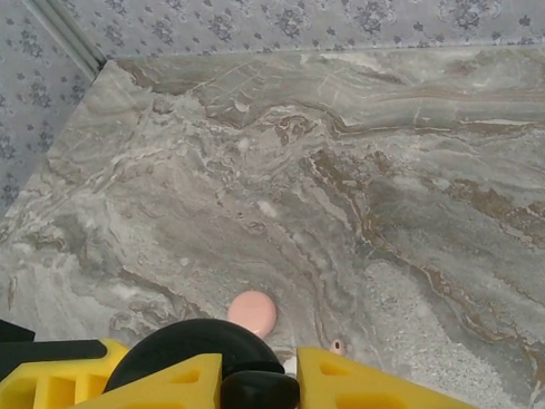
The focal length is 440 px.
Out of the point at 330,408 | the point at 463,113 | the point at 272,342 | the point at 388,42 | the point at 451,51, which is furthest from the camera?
the point at 388,42

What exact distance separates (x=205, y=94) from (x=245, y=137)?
0.127 m

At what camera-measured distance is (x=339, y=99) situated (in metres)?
0.557

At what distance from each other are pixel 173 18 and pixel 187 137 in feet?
0.710

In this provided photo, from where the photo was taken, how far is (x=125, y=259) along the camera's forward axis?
1.757 ft

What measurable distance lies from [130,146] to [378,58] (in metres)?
0.373

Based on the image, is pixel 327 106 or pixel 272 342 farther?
pixel 327 106

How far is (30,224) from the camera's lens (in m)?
0.630

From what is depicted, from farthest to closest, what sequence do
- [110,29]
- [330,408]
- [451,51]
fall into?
[110,29], [451,51], [330,408]

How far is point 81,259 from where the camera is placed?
0.560 meters

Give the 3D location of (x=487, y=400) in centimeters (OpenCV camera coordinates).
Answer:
(16.7, 15.2, 34.0)

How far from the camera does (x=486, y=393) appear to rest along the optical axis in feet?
1.125

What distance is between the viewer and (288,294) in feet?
1.443

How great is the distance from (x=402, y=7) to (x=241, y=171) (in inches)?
11.13

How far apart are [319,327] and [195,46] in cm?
52.1

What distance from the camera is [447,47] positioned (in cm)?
54.5

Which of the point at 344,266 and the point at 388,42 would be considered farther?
the point at 388,42

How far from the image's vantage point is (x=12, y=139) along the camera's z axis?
72.8cm

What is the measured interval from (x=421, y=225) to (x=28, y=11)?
0.726 metres

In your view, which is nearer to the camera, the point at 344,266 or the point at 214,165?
the point at 344,266

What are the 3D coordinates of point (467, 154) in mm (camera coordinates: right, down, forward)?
(202, -52, 458)

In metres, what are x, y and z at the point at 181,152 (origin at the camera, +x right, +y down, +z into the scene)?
(-0.128, -0.073, 0.604)

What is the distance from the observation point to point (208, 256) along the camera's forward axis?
0.497 metres
